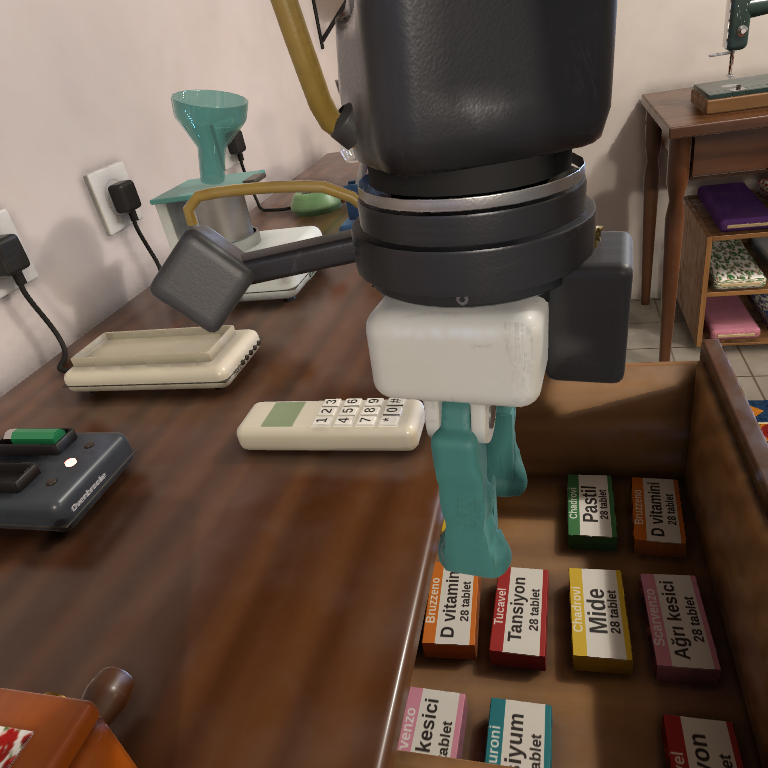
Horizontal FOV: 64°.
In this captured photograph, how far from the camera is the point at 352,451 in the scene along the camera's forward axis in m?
0.476

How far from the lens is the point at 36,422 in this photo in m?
0.608

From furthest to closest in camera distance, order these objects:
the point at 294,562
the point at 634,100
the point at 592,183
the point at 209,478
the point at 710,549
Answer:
the point at 592,183, the point at 634,100, the point at 710,549, the point at 209,478, the point at 294,562

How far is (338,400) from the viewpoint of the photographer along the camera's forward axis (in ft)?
1.625

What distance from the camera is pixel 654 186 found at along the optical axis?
2.152 metres

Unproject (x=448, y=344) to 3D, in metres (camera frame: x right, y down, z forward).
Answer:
(0.017, -0.010, 0.160)

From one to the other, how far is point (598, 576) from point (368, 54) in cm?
51.7

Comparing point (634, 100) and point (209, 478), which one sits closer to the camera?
point (209, 478)

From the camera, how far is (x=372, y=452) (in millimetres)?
471

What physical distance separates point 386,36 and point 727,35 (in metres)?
1.910

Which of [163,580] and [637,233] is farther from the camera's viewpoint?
[637,233]

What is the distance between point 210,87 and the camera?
1126 millimetres

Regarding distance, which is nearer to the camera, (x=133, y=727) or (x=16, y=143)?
(x=133, y=727)

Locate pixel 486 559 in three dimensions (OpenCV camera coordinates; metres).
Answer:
(0.034, 0.058, 0.204)

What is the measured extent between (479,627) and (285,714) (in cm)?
28.4

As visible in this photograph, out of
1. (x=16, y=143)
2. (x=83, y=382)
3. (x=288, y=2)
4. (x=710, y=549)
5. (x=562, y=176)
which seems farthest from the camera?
(x=16, y=143)

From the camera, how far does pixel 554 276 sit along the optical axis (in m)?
0.155

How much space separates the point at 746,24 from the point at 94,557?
1.917 metres

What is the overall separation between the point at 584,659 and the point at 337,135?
46.6cm

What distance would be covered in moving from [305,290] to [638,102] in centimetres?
182.6

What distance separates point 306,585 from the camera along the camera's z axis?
368mm

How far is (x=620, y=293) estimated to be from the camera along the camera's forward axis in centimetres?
16.0

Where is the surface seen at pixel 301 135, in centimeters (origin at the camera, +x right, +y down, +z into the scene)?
(-20.6, -61.9, 152.4)
